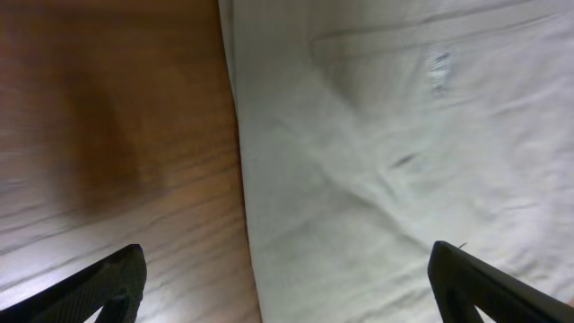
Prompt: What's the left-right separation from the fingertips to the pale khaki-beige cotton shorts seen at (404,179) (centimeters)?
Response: right by 7.0

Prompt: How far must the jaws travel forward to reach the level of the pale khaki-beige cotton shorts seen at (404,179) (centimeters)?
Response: 7.8

